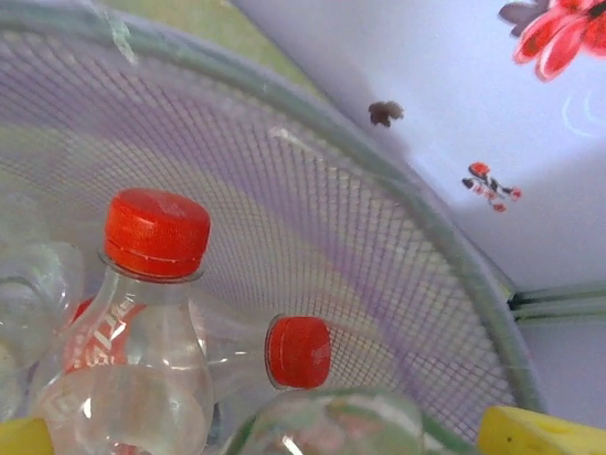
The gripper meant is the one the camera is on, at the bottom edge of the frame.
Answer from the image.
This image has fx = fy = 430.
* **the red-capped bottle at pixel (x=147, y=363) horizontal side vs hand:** Left
